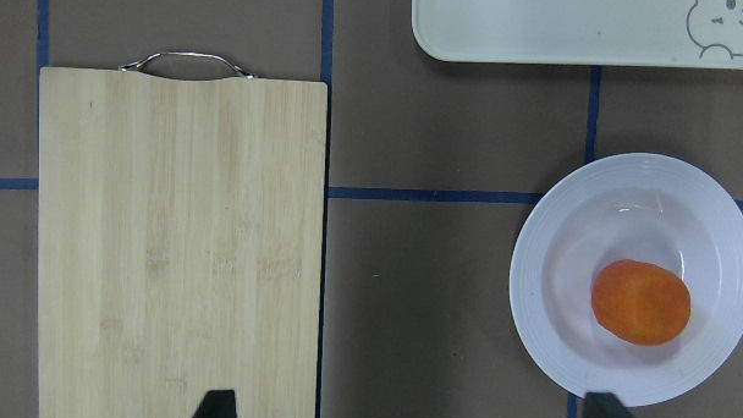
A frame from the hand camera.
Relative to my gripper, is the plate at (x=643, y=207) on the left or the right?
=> Right
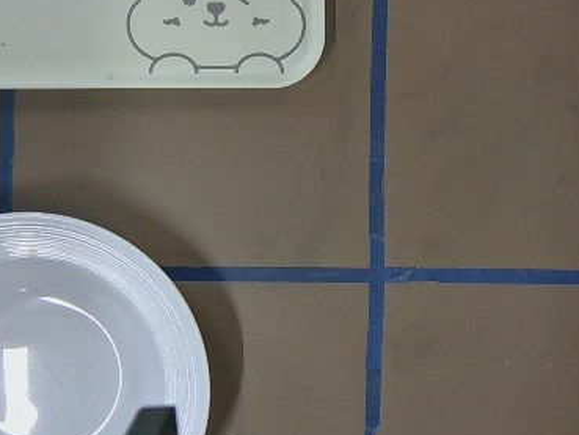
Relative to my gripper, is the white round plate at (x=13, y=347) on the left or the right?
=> Left
